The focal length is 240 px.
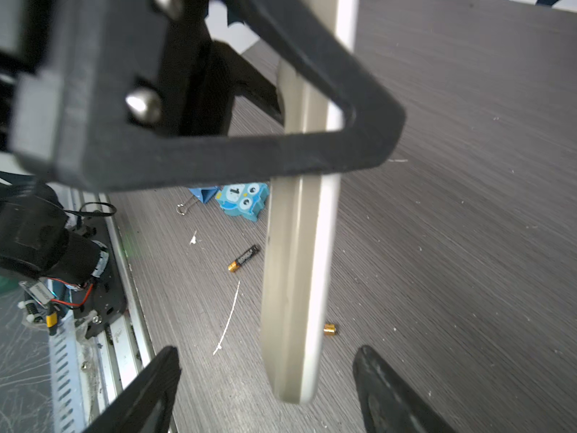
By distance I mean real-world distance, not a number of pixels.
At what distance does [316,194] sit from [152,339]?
1.013ft

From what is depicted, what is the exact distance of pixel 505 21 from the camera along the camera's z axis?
401mm

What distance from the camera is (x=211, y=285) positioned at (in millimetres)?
298

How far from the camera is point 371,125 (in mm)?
67

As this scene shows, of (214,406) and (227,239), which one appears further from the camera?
(227,239)

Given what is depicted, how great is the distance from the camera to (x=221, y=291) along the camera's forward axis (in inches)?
11.53

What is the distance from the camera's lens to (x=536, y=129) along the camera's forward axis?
1.007 ft

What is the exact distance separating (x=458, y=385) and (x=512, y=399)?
0.114 ft

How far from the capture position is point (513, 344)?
21.9cm

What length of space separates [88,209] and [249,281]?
336 millimetres

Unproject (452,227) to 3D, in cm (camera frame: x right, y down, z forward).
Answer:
(17.2, 1.2, 27.3)

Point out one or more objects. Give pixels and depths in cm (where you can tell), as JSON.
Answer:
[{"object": "blue owl toy", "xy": [242, 200], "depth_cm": 32.6}, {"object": "binder clip", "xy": [197, 195]}]

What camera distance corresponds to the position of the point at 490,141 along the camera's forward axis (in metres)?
0.312

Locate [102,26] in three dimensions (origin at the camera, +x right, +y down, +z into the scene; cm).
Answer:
(-3.5, -3.3, 4.3)

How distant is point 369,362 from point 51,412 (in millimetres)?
393

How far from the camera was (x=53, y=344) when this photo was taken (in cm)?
29.9

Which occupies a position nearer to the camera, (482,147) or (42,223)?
(42,223)

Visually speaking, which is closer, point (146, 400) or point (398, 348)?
point (146, 400)
